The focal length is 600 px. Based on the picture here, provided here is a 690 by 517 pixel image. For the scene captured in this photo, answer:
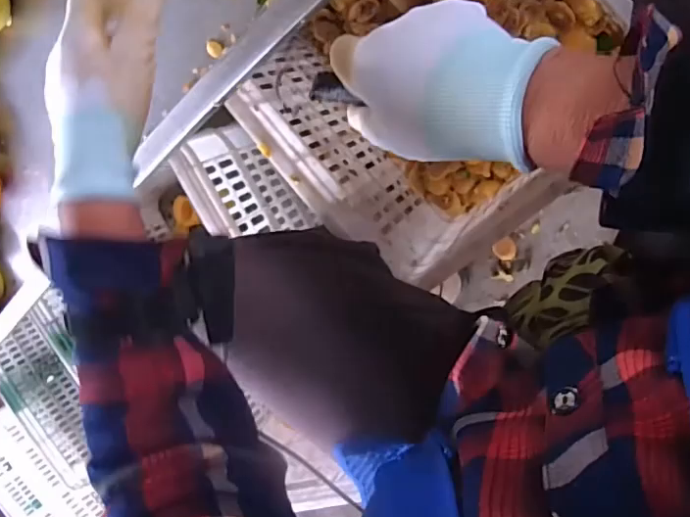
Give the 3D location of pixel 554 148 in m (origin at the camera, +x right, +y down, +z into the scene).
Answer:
(0.095, -0.048, 0.257)

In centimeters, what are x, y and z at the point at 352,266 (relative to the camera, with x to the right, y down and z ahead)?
(0.6, 0.6, 50.6)

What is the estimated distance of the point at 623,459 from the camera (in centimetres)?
20.7

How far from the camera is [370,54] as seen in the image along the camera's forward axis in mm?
311

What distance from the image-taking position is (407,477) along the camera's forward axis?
0.30 metres

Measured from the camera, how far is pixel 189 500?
0.31 metres

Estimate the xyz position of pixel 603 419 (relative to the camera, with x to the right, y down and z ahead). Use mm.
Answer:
(110, 72, 237)

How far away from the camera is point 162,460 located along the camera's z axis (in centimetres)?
32.5

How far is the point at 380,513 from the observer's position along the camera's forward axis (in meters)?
0.29

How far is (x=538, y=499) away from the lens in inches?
8.16

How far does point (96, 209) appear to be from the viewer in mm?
318

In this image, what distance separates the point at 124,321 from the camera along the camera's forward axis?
33.1 centimetres
